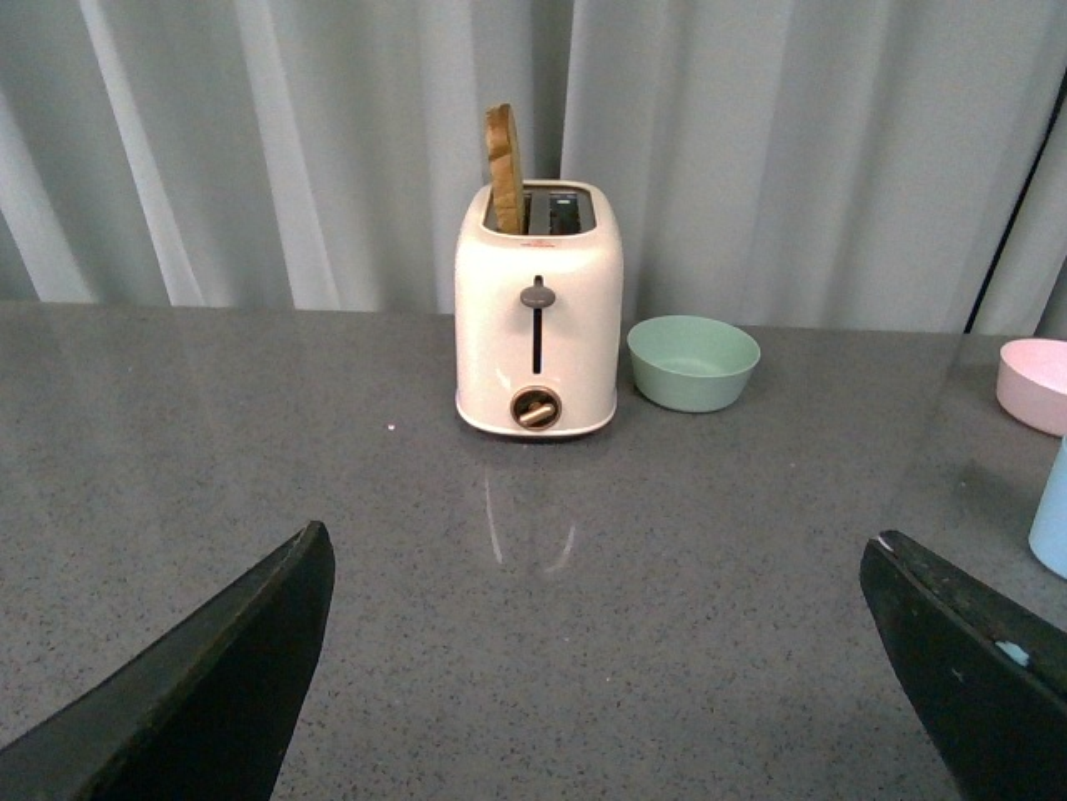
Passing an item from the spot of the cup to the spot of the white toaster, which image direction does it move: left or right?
Left
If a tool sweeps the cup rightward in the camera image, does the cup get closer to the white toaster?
No
